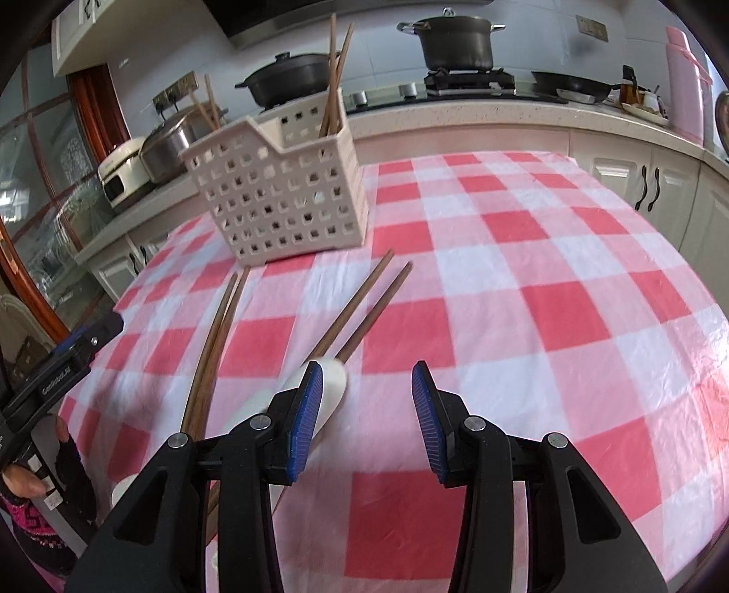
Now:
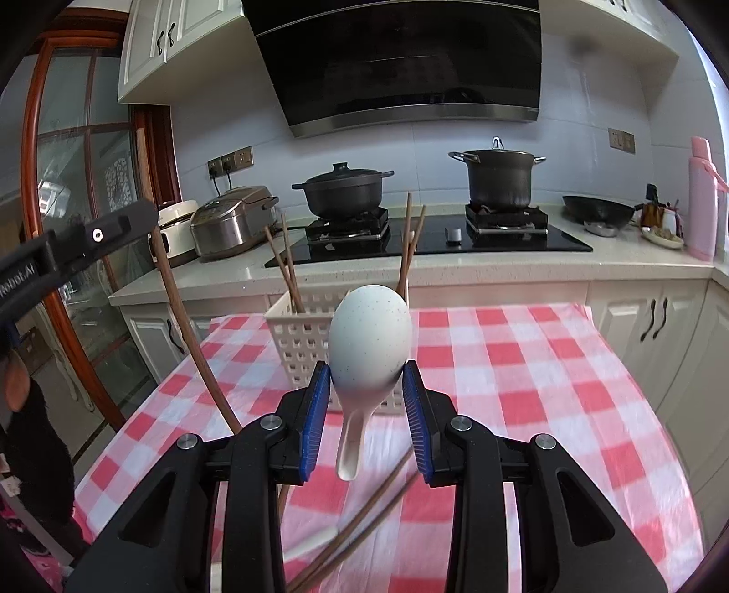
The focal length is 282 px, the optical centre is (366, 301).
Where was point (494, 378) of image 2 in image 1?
[471, 202]
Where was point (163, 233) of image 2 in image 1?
[116, 175]
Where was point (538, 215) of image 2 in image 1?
[503, 76]
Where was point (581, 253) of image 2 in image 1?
[554, 103]
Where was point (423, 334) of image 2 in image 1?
[384, 179]
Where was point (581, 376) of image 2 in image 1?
[579, 203]
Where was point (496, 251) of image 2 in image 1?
[458, 99]
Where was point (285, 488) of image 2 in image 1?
[213, 357]
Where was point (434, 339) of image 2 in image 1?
[396, 180]
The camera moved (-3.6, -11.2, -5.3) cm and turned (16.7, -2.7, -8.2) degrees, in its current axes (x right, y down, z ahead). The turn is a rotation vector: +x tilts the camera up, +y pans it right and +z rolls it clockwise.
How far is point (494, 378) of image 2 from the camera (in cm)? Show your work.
Match in image 1: (471, 202)
Lens distortion: too large to triangulate
Depth by eye ~ 34.7 cm
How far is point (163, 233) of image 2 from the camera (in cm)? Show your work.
Match in image 1: (116, 175)
Lens distortion: too large to triangulate
Depth by eye ~ 82.8 cm
